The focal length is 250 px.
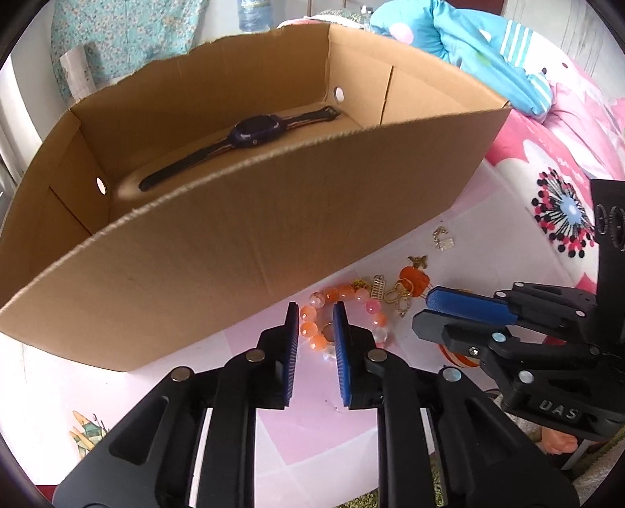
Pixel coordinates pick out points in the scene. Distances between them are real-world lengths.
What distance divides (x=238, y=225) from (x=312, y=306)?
0.09 metres

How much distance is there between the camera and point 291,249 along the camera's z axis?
0.329ft

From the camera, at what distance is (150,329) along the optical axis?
0.301 feet

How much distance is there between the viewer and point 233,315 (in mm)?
130

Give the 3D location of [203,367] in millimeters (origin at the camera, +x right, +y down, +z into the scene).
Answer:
(-68, 71, 130)

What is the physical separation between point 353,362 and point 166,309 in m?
0.08

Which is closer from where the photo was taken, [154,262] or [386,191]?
[154,262]

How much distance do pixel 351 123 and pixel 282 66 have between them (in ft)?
0.35

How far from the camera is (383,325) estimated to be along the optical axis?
0.478 ft

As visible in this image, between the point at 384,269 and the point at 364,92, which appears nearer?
the point at 384,269

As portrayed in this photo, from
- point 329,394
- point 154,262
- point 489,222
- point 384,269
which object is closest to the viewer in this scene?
point 154,262

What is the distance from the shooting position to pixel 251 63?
195 mm

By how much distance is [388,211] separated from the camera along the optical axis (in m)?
0.12

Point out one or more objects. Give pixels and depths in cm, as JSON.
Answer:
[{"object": "open brown cardboard box", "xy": [235, 243], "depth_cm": 7.7}, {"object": "long strap", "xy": [251, 132], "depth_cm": 21.7}]

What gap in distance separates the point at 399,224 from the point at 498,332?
9.1 centimetres

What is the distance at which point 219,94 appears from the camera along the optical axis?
0.681 feet

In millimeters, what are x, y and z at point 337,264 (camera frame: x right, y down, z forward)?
(16, 7, 151)

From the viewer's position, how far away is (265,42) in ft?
0.59
